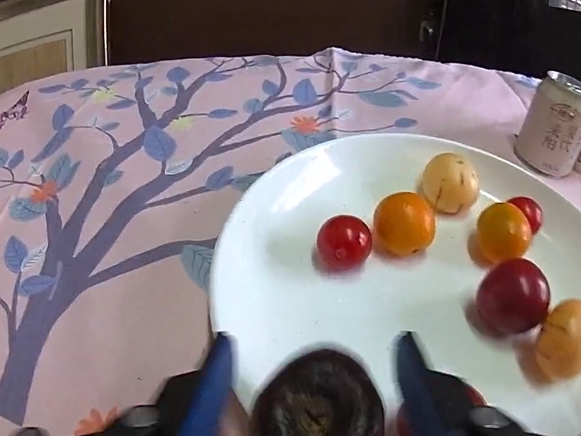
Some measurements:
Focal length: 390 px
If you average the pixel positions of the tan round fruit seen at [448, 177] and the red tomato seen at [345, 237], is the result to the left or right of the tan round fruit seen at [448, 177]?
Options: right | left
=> left
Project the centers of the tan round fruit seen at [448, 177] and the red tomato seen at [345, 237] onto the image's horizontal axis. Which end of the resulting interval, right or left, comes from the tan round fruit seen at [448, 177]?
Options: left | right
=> right
